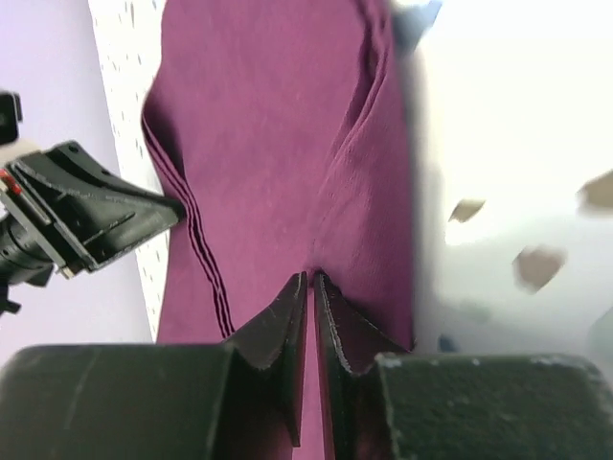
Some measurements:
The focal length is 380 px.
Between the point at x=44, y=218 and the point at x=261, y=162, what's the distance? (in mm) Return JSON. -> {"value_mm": 210}
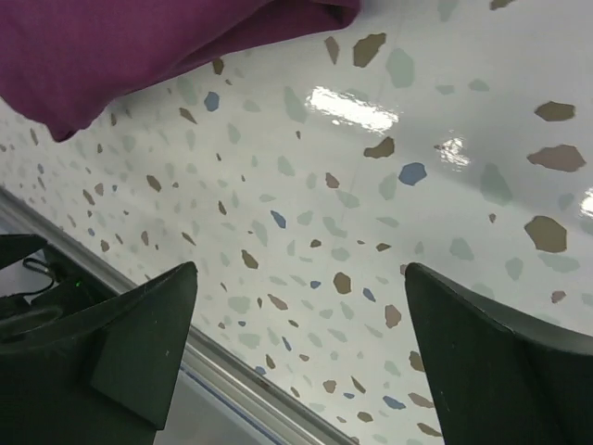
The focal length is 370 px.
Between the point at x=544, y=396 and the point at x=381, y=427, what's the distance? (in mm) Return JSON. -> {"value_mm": 287}
